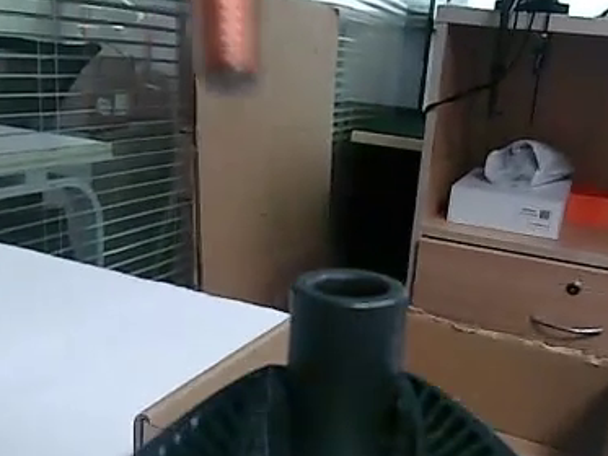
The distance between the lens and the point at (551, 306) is 111.4 centimeters.
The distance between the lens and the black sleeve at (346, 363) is 11.6 centimeters.
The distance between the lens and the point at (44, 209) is 107.2 centimeters.
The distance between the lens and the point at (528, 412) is 33.6 centimeters.
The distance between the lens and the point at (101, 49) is 112.4 centimeters.
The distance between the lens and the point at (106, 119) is 114.0 centimeters.
